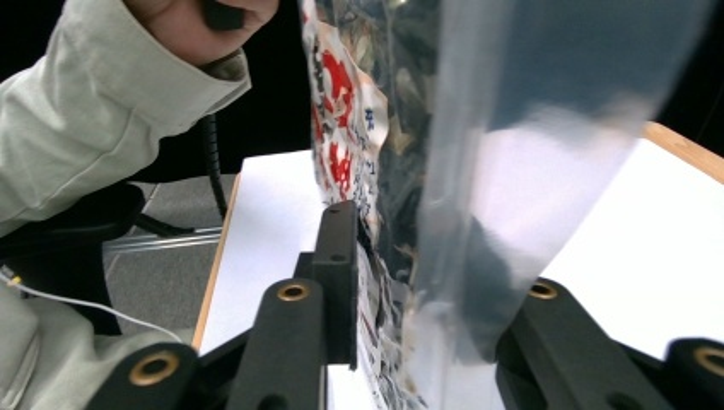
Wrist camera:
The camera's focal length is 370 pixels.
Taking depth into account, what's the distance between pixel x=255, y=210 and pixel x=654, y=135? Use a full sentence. The distance of pixel x=255, y=210 from pixel x=654, y=135 is about 0.516 m.
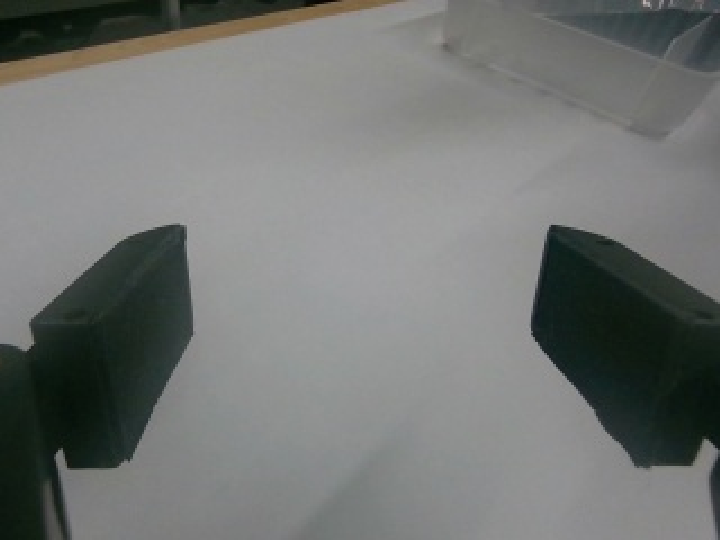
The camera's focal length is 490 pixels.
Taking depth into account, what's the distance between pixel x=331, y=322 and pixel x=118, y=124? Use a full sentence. The distance of pixel x=331, y=322 from pixel x=118, y=124 is about 0.186 m.
